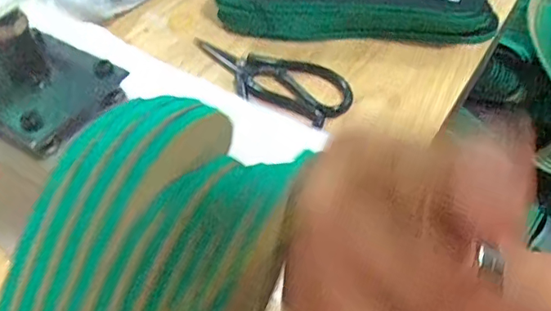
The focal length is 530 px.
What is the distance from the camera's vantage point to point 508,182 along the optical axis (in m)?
0.93

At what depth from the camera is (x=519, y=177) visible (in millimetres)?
915

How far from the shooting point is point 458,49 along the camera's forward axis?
0.54 m

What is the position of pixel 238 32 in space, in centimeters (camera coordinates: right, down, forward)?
(-4.0, -13.1, 56.9)

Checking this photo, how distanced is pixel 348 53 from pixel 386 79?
47 millimetres

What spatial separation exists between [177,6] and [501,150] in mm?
602

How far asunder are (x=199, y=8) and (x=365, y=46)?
0.20 m

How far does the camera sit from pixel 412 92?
0.50 metres

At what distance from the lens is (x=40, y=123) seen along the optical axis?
320 mm

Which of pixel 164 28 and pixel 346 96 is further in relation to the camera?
pixel 164 28

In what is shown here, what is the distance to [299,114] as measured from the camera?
1.568ft

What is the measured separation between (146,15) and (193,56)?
99 mm

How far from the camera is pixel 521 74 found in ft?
2.87

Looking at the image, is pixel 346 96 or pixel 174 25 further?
pixel 174 25

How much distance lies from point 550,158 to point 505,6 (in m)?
0.36

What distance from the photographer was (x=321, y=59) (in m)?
0.52

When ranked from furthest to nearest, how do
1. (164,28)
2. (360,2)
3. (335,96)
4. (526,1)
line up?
1. (526,1)
2. (164,28)
3. (360,2)
4. (335,96)

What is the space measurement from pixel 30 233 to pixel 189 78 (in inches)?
15.62

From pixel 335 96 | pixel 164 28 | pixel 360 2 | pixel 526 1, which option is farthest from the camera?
pixel 526 1

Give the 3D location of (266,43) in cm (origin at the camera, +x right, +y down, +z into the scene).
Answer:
(-1.0, -11.4, 54.4)

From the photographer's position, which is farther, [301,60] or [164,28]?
[164,28]

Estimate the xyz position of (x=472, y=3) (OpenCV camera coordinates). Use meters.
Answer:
(0.187, -0.144, 0.507)

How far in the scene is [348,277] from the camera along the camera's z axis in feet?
0.51
